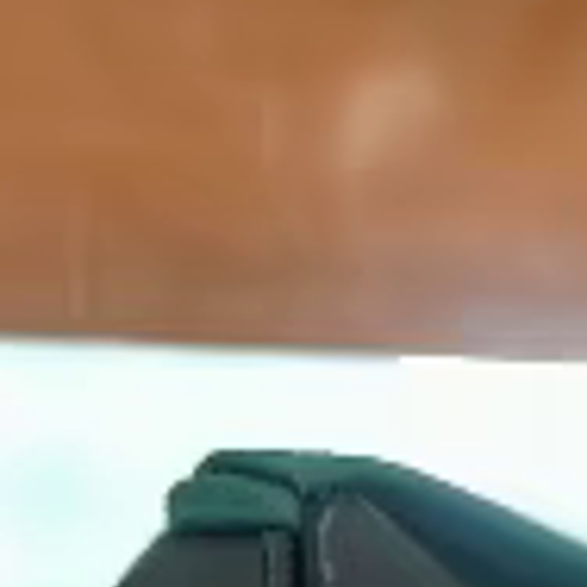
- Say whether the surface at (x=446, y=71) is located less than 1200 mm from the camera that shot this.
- yes
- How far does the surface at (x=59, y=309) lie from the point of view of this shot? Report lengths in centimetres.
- Maybe 71 cm.
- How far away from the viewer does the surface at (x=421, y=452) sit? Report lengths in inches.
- The camera is 28 in from the surface at (x=421, y=452).
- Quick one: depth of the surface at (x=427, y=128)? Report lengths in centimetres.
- Approximately 85 cm.
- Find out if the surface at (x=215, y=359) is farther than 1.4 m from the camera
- no
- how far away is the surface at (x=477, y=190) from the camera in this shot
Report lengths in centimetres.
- Depth: 83 cm.
